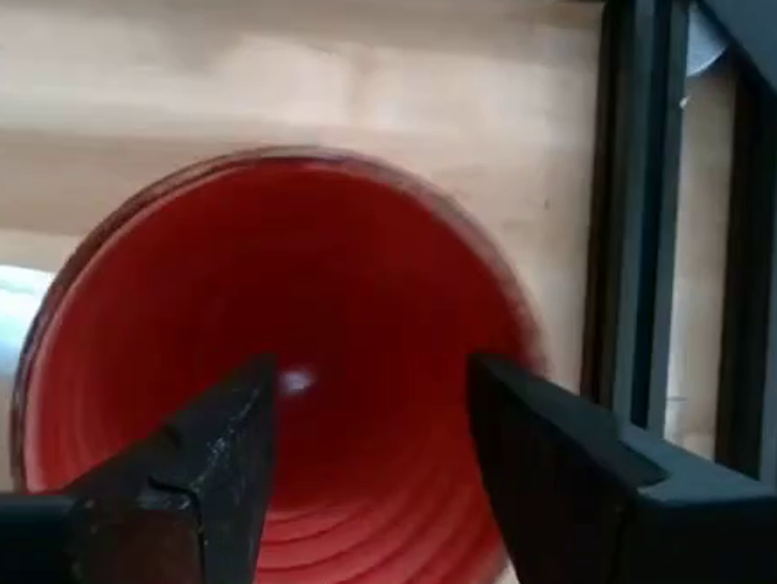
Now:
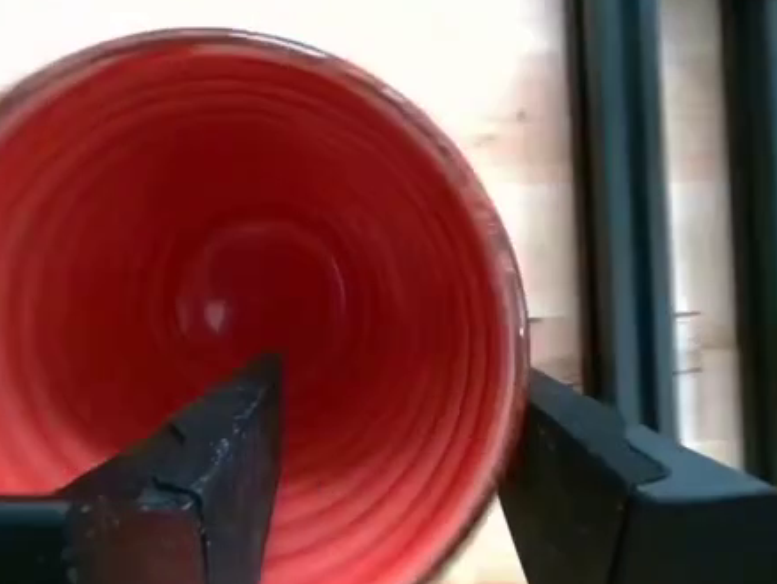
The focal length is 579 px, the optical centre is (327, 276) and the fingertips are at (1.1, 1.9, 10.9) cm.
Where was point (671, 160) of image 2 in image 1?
[677, 257]
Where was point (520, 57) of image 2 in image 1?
[550, 150]
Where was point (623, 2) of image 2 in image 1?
[652, 117]
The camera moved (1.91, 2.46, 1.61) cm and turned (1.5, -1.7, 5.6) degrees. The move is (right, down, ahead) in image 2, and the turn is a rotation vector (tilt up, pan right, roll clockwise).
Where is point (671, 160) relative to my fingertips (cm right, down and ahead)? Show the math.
Same point in image 1: (677, 257)
Lens distortion: small
With the camera's turn undone = (677, 257) rotated by (-1.5, 1.7, -5.6) degrees = (698, 236)
Parallax in y = 236 − 160 = 76 px
Pixels from centre = 236 − 276 = -40 px
Depth = (focal length × move down − pixels from centre × move ahead) ÷ parallax = (579 × 2.46 − (-40) × 1.61) ÷ 76 = (1424.34 − (-64.4)) ÷ 76 = 1488.74 ÷ 76 = 19.6 cm
Right of the camera = (x − centre x) × depth ÷ focal length = (671 − 327) × 19.6 ÷ 579 = 11.6 cm
Down from the camera = (y − centre y) × depth ÷ focal length = (160 − 276) × 19.6 ÷ 579 = -3.9 cm
Offset = (right, down, depth) − fingertips = (11.6, -3.9, 19.6) − (1.1, 1.9, 10.9) = (10.5, -5.8, 8.7) cm
If I closed now, would that point be between the fingertips? no
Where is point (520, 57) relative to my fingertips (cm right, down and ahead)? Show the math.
Same point in image 1: (550, 150)
Lens distortion: small
With the camera's turn undone = (550, 150) rotated by (-1.5, 1.7, -5.6) degrees = (556, 142)
Parallax in y = 142 − 57 = 85 px
Pixels from centre = 142 − 276 = -134 px
Depth = (focal length × move down − pixels from centre × move ahead) ÷ parallax = (579 × 2.46 − (-134) × 1.61) ÷ 85 = (1424.34 − (-215.74)) ÷ 85 = 1640.08 ÷ 85 = 19.3 cm
Right of the camera = (x − centre x) × depth ÷ focal length = (520 − 327) × 19.3 ÷ 579 = 6.4 cm
Down from the camera = (y − centre y) × depth ÷ focal length = (57 − 276) × 19.3 ÷ 579 = -7.3 cm
Offset = (right, down, depth) − fingertips = (6.4, -7.3, 19.3) − (1.1, 1.9, 10.9) = (5.3, -9.2, 8.4) cm
If I closed now, would that point be between the fingertips? no
